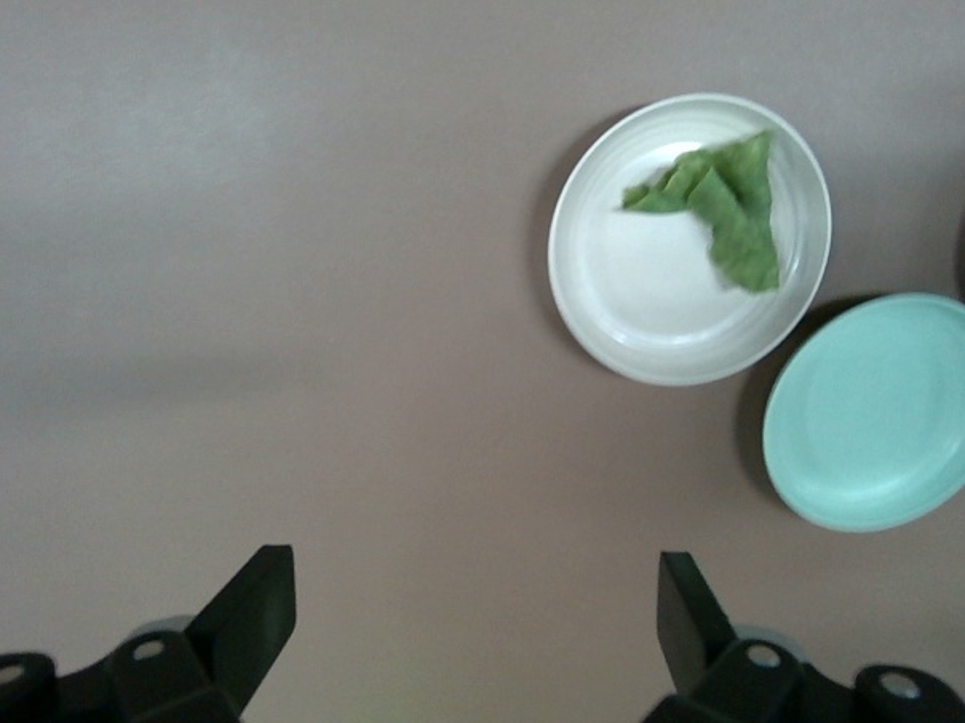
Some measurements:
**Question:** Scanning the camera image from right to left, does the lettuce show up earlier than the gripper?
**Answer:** Yes

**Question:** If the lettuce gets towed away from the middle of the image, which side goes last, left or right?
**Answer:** Left

